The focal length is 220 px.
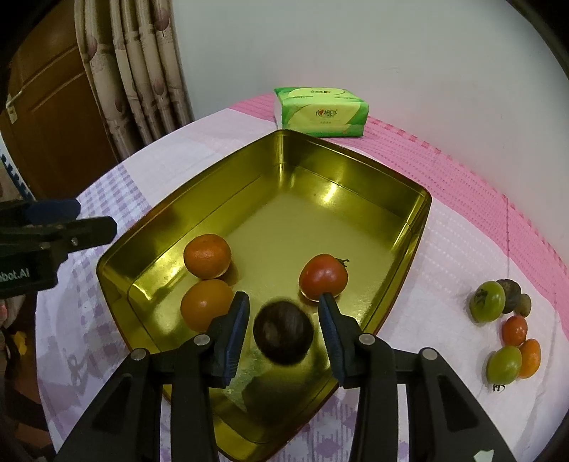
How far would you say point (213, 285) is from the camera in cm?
13.8

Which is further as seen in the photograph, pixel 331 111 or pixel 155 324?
pixel 331 111

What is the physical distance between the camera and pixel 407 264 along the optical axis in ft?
0.398

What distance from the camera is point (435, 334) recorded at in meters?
0.132

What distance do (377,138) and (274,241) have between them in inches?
10.43

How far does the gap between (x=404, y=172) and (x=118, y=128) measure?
108.9cm

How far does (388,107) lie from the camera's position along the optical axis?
0.323 meters

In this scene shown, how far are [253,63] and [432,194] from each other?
0.574 metres

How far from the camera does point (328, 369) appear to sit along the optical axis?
126 millimetres

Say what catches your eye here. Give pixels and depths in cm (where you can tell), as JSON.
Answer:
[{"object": "gold tray", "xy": [409, 227]}, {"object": "dark round fruit", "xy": [283, 332], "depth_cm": 11.6}]

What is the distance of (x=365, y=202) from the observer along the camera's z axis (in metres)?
0.213

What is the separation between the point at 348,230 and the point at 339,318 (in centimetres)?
11.7

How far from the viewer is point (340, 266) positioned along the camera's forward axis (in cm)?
14.4

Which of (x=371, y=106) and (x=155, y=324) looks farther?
(x=371, y=106)

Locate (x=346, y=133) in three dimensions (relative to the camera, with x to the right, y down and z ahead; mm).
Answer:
(99, -166, 300)

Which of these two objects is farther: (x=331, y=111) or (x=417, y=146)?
(x=417, y=146)

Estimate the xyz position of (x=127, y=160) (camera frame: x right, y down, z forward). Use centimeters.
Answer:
(-28.3, -14.7, 30.7)

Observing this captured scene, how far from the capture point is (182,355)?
2.61 inches
